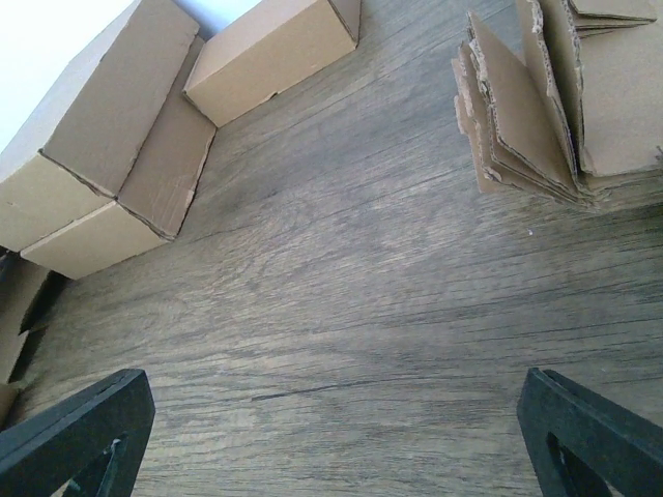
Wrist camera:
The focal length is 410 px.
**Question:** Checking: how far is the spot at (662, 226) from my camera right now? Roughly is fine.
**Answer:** Roughly 152 millimeters.

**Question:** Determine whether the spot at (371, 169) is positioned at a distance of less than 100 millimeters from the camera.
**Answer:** no

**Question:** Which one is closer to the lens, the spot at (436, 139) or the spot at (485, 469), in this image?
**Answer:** I'd say the spot at (485, 469).

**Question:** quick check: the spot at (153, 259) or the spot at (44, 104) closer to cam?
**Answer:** the spot at (153, 259)

